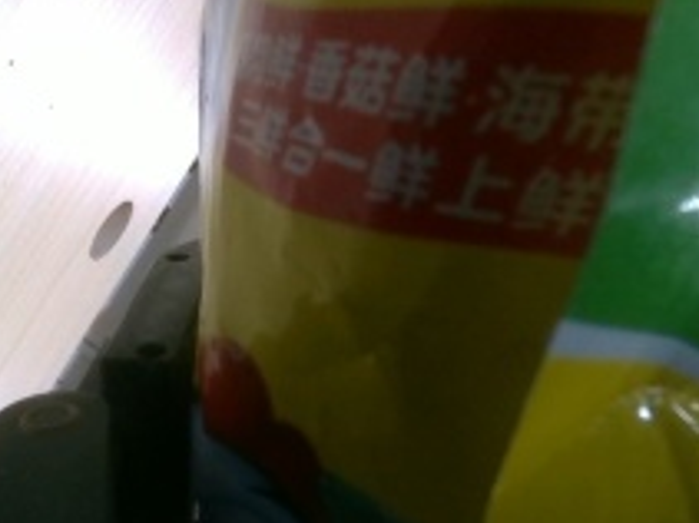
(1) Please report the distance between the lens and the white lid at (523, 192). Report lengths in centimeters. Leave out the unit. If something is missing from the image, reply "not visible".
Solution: not visible
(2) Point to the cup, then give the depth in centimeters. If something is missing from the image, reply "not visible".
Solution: not visible
